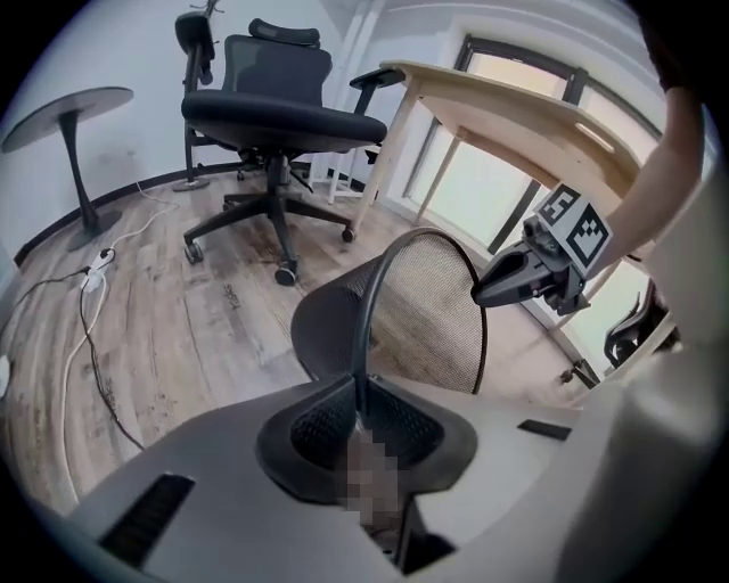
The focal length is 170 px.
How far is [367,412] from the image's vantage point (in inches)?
3.86

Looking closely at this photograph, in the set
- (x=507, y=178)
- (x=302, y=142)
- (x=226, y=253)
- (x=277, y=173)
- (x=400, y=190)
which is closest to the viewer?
(x=302, y=142)

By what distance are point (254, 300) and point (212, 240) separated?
1.260 ft

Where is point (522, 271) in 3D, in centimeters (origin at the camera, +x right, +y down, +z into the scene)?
(19.8, -2.5, 16.6)

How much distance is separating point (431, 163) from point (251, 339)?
1790 mm

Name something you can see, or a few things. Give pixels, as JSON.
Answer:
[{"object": "office chair", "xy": [279, 114]}, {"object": "round table", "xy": [70, 114]}, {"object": "wooden desk", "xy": [513, 108]}, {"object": "wastebasket", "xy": [416, 313]}]

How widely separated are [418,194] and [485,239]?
2.450 ft

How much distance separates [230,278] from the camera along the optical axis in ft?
1.466

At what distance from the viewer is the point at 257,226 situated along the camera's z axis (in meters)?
0.682

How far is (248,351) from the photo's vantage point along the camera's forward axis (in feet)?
1.081

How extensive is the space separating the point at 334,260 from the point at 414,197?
52.59 inches

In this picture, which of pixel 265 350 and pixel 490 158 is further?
pixel 490 158

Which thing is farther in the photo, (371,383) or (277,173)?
(277,173)

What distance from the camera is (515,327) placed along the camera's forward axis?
70.4cm

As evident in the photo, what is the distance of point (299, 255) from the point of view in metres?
0.610

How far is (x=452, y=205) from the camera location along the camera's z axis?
1.302 metres

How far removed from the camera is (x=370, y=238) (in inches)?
34.47

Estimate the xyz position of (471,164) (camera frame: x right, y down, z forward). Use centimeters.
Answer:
(87.3, -102.1, 105.1)
